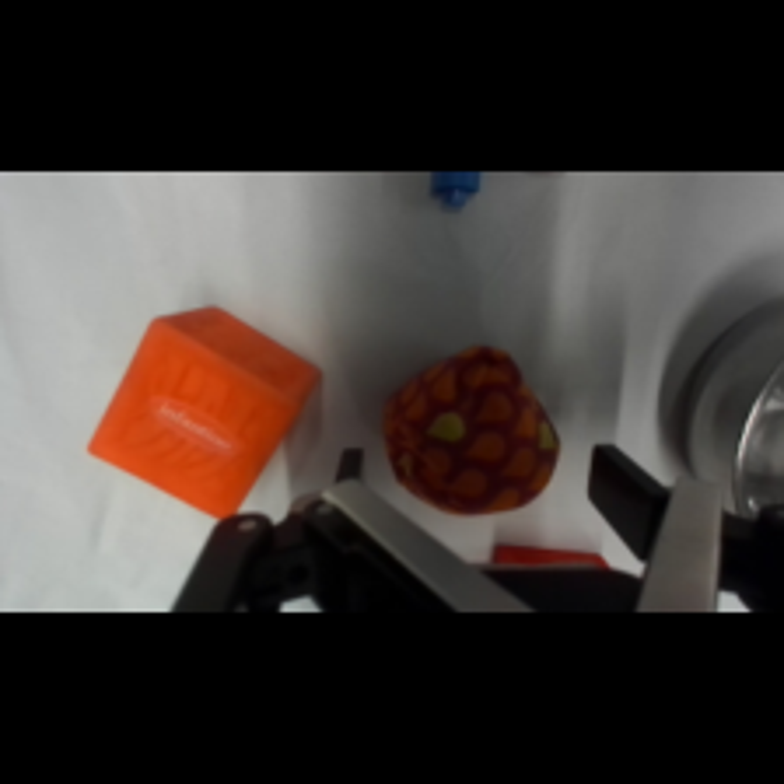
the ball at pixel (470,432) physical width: 2.4 in.
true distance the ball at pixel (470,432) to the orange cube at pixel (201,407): 3.7 in.
